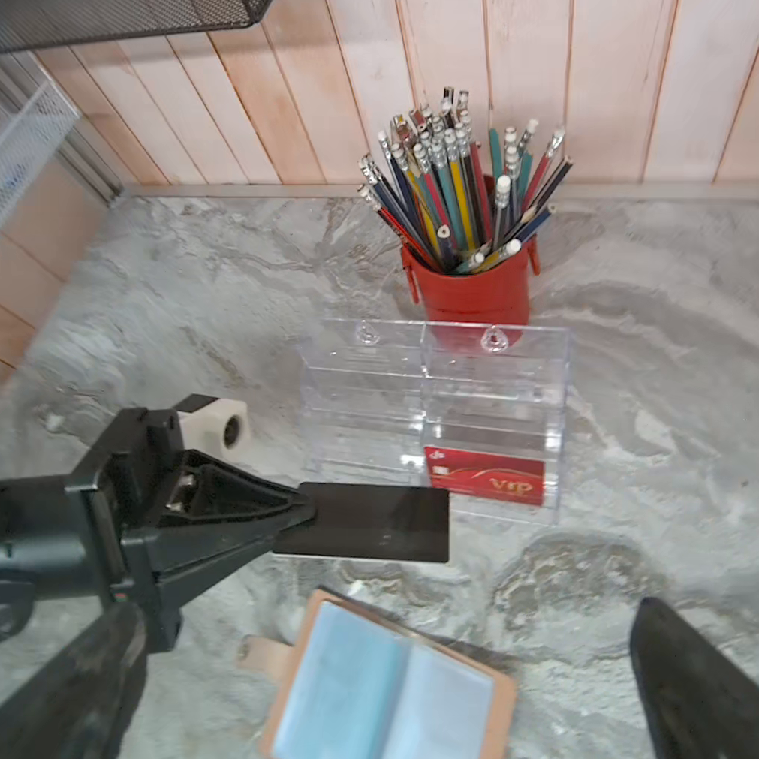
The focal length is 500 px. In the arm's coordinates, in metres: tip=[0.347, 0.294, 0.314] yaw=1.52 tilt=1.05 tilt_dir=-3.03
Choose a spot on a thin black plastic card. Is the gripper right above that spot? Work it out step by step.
Thin black plastic card: pixel (368, 524)
Spot straight below the gripper: (502, 662)
Error right in the picture ≈ -0.049 m
Error up in the picture ≈ 0.056 m
Picture right, in the arm's axes = (cos(yaw), sin(yaw)) = (cos(1.52), sin(1.52)) = (0.051, 0.999)
Picture up, in the arm's axes = (-sin(yaw), cos(yaw)) = (-0.999, 0.051)
Move = error right × picture right + error up × picture up = -0.049 × (0.051, 0.999) + 0.056 × (-0.999, 0.051) = (-0.058, -0.046) m
Goal = tip + move = (0.347, 0.294) + (-0.058, -0.046) = (0.289, 0.248) m
Distance to move = √((-0.058)² + (-0.046)²) = 0.074 m
Lined up (within 0.02 m)? 0.074 ≥ 0.02, so no
